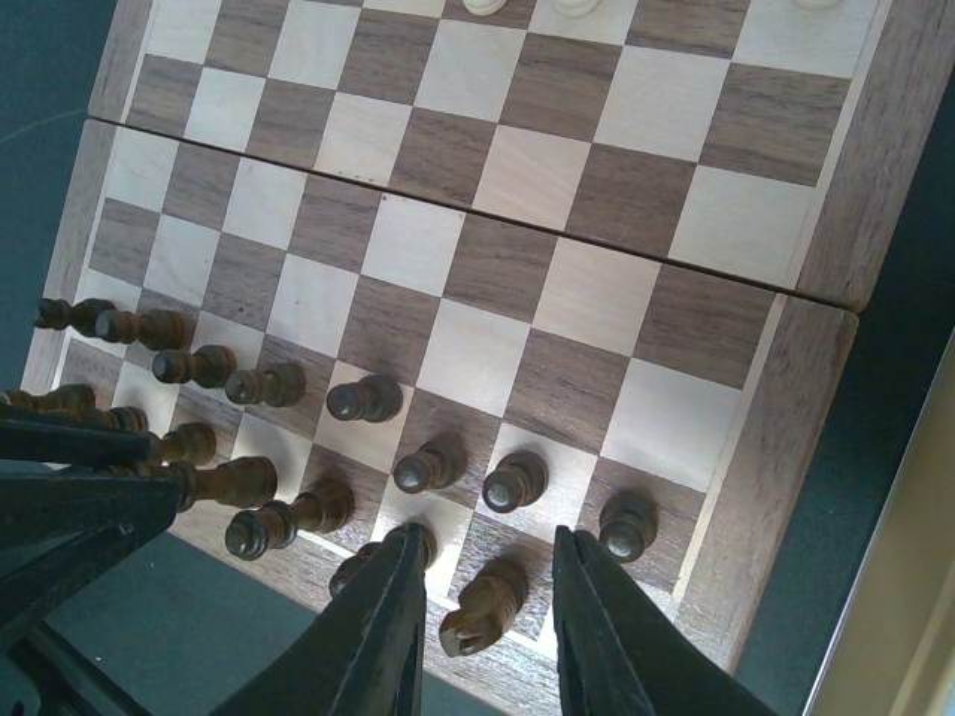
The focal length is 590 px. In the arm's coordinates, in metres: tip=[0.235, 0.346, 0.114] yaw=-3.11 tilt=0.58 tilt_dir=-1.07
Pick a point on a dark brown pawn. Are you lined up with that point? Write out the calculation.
Dark brown pawn: at (515, 485)
Spot straight below the gripper: (565, 488)
Error right in the image ~ -0.009 m
Error up in the image ~ 0.004 m
Image right, in the arm's axes = (cos(yaw), sin(yaw)) = (cos(-3.11), sin(-3.11)) = (-1.000, -0.032)
Image up, in the arm's axes = (-sin(yaw), cos(yaw)) = (0.032, -1.000)
Move = error right * image right + error up * image up = -0.009 * (-1.000, -0.032) + 0.004 * (0.032, -1.000) = (0.009, -0.004) m
Goal = tip + move = (0.235, 0.346) + (0.009, -0.004) = (0.244, 0.342) m
Length of the move = sqrt(0.009**2 + (-0.004)**2) = 0.010 m
Lined up (within 0.02 m)? 0.010 < 0.02, so yes
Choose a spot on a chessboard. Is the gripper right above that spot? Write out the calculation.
Chessboard: at (675, 384)
Spot straight below the gripper: (565, 488)
Error right in the image ~ 0.031 m
Error up in the image ~ 0.030 m
Image right, in the arm's axes = (cos(yaw), sin(yaw)) = (cos(-3.11), sin(-3.11)) = (-1.000, -0.032)
Image up, in the arm's axes = (-sin(yaw), cos(yaw)) = (0.032, -1.000)
Move = error right * image right + error up * image up = 0.031 * (-1.000, -0.032) + 0.030 * (0.032, -1.000) = (-0.030, -0.031) m
Goal = tip + move = (0.235, 0.346) + (-0.030, -0.031) = (0.205, 0.315) m
Length of the move = sqrt((-0.030)**2 + (-0.031)**2) = 0.043 m
Lined up (within 0.02 m)? 0.043 >= 0.02, so no
